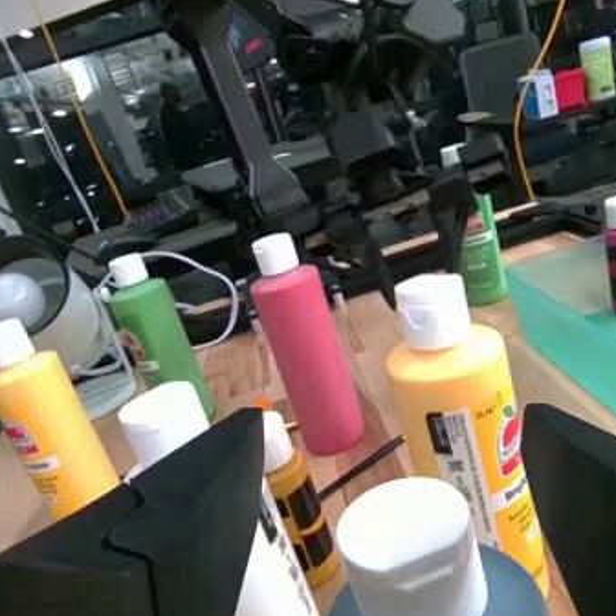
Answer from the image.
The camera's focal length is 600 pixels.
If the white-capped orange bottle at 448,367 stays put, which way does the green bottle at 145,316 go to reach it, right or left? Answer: Right.
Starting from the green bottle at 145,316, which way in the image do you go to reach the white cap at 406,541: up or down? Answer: Down.
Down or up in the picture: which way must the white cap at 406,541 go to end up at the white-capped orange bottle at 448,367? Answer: Up.
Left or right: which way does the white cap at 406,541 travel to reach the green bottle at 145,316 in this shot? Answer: Left.
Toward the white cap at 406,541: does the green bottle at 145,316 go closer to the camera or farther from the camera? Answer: Closer.
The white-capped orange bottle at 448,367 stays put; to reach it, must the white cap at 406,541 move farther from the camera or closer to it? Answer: Farther.
